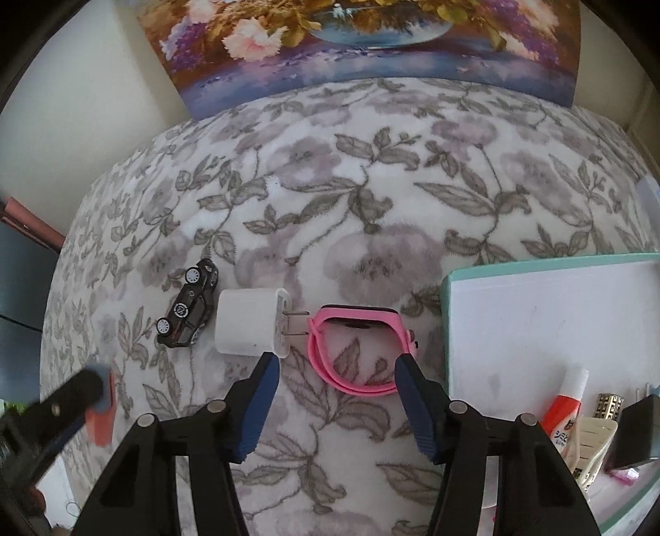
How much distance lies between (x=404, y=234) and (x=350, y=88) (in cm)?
21.8

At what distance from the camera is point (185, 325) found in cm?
14.9

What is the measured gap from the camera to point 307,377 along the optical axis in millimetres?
148

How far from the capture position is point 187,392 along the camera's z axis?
162 millimetres

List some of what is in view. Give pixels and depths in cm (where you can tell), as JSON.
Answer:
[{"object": "black toy car", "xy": [190, 305], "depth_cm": 15.2}, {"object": "pink watch band", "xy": [363, 389]}, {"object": "glue tube", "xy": [567, 406]}, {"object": "white plug charger", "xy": [248, 324], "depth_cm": 13.9}, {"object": "flower painting", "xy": [371, 41]}, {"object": "blanket", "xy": [371, 186], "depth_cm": 17.7}]

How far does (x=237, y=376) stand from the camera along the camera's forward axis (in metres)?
0.157

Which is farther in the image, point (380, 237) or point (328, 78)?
point (328, 78)

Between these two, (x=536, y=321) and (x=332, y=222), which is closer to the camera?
(x=536, y=321)

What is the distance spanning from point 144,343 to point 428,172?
289mm

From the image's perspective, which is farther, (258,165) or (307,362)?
(258,165)

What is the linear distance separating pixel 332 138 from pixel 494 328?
8.05 inches

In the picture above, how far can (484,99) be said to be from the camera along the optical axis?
188 millimetres

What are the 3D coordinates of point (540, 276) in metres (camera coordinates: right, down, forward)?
(0.129, -0.009, 0.120)

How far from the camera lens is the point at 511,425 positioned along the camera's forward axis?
61mm

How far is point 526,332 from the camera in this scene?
0.121 m

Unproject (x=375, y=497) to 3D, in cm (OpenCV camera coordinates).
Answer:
(2.5, 12.6, 11.5)

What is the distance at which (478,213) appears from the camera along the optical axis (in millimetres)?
152

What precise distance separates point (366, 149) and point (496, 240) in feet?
0.422
